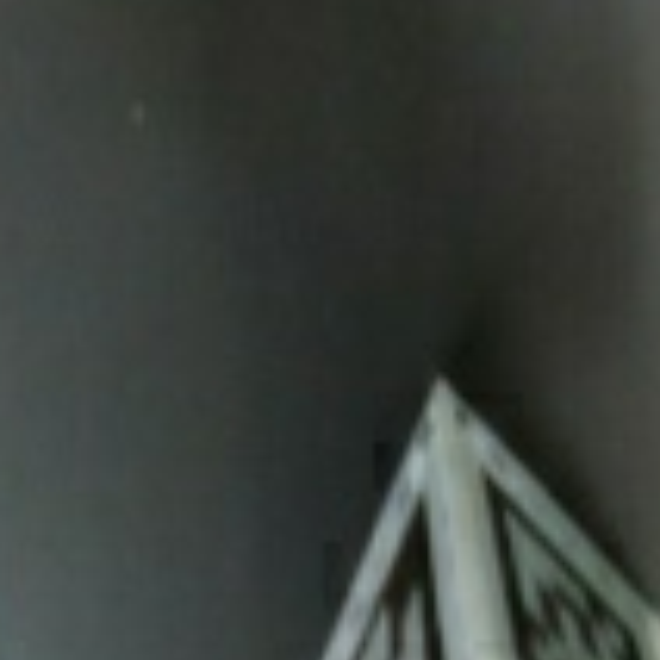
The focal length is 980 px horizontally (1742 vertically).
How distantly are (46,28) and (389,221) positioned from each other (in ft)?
0.120

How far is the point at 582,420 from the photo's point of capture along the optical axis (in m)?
0.107

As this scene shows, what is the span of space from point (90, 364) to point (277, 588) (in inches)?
0.98

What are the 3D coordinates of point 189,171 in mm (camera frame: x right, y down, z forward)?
(-14, -9, 101)

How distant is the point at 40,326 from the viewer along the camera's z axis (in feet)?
0.342

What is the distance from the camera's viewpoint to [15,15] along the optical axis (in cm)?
9.7

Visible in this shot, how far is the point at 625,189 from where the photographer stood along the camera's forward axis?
0.102 meters

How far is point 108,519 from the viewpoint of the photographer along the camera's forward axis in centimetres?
10.9

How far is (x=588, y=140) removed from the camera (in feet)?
0.331

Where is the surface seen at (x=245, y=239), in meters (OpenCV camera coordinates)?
(-0.009, -0.005, 0.103)

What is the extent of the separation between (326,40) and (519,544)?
0.113 feet

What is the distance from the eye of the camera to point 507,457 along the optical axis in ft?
0.353

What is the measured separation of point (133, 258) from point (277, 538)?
0.078ft

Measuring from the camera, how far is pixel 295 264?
0.103m

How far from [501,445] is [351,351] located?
0.057 feet

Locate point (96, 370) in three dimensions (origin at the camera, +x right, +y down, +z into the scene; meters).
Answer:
(-0.025, 0.002, 0.106)

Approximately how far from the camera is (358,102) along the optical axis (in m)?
0.100
